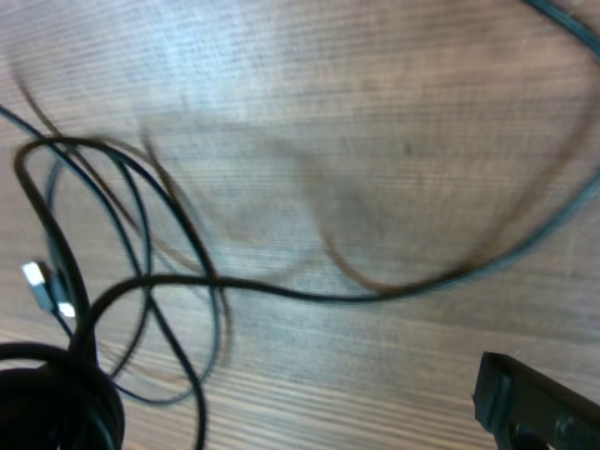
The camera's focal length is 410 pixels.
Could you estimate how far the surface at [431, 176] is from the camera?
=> Around 5.1 in.
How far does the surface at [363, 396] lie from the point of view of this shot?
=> Around 7.1 in.
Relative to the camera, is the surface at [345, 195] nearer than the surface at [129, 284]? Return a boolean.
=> True
